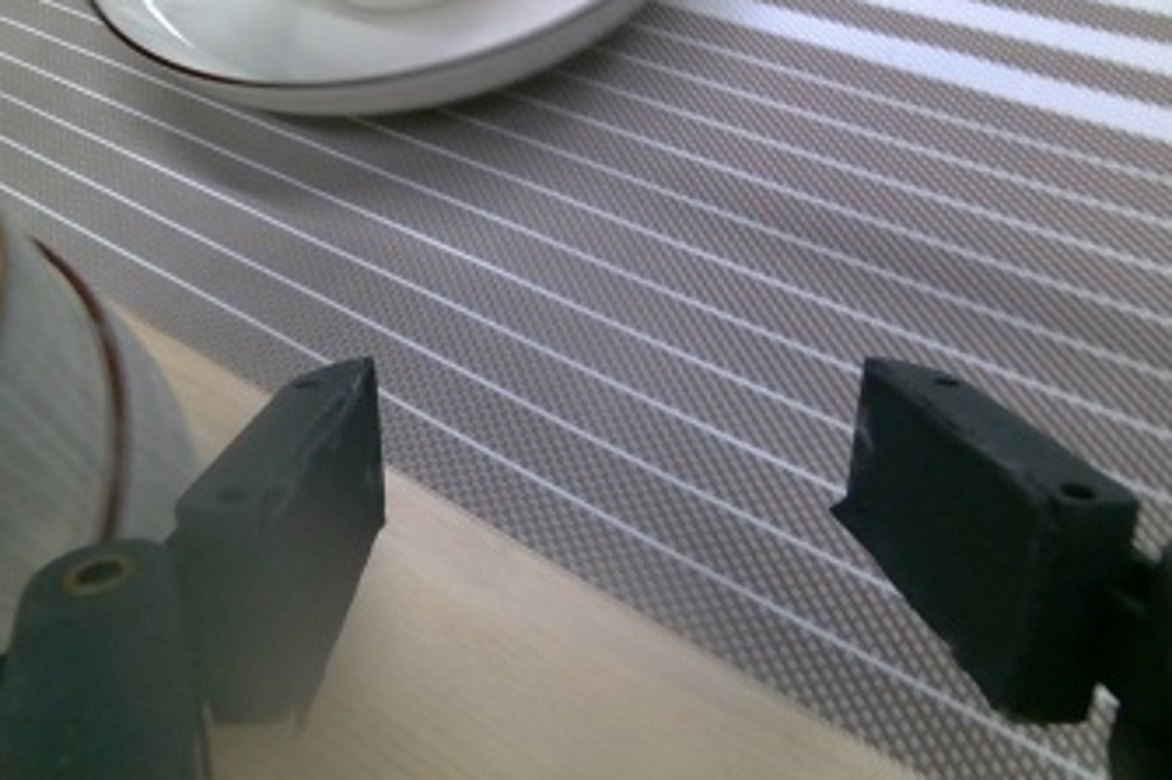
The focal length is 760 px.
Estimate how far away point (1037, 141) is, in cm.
17.8
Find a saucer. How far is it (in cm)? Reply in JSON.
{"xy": [257, 36], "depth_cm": 21.7}
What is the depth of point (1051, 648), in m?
0.069
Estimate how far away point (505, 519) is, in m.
0.147
